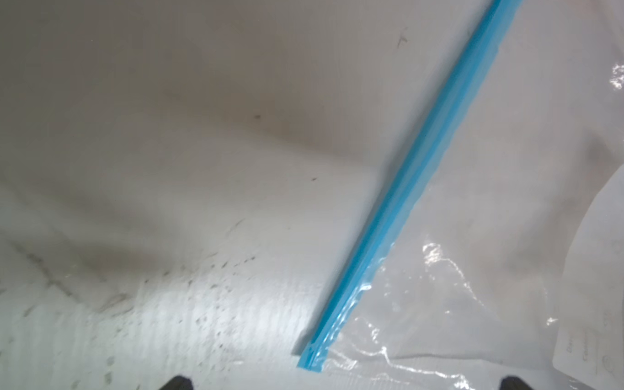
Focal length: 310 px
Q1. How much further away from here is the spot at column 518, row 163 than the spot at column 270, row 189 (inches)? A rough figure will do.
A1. 2

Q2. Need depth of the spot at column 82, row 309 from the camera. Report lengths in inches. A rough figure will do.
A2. 5

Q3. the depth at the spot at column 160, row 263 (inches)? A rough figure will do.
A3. 5

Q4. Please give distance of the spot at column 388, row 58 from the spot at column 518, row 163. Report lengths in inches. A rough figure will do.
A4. 4

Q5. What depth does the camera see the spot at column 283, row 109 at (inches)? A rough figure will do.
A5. 5

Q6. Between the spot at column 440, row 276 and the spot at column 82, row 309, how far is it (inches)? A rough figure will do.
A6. 7

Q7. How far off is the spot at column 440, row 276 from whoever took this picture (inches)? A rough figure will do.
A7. 7

